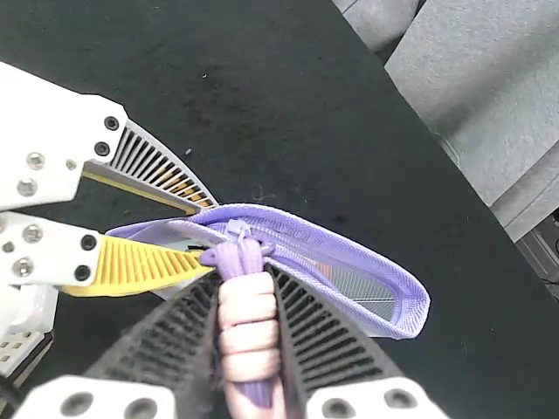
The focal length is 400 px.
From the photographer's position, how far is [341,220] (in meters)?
0.372

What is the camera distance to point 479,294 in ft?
1.226

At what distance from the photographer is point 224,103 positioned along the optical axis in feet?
1.309

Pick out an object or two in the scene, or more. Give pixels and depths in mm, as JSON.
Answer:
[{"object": "pull charm", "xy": [249, 327], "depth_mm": 110}]

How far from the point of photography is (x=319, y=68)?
44.7 centimetres

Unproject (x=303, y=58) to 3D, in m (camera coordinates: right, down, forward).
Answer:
(0.033, -0.165, 0.448)

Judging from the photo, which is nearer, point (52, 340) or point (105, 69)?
point (52, 340)

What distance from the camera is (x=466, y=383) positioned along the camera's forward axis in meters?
0.340

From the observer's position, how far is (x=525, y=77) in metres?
0.519

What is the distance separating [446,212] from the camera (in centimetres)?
40.3

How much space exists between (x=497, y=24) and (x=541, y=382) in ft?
1.390

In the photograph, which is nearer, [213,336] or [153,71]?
[213,336]

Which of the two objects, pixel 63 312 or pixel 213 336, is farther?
pixel 63 312

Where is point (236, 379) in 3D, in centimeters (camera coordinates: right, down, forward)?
(-1.0, 4.7, 10.7)

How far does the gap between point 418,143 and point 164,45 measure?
0.291 metres

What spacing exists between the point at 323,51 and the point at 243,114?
139mm

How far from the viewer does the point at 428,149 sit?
433 millimetres

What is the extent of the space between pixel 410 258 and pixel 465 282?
5.8cm
